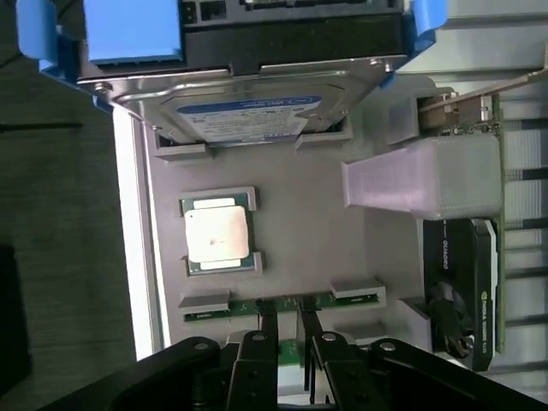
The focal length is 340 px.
Query: Find the depth of the ram near (235,309). Answer in a sentence.
Result: The ram near (235,309) is at a depth of 23.9 cm.
Query: What is the direct line distance between the ram near (235,309) and the tray near (300,215)? Answer in a sentence.
Result: The ram near (235,309) and the tray near (300,215) are 8.2 cm apart.
Query: What's the range from the camera to the cpu near (218,235)? Answer in a sentence.
Result: From the viewpoint of this photo, the cpu near (218,235) is 23.7 cm away.
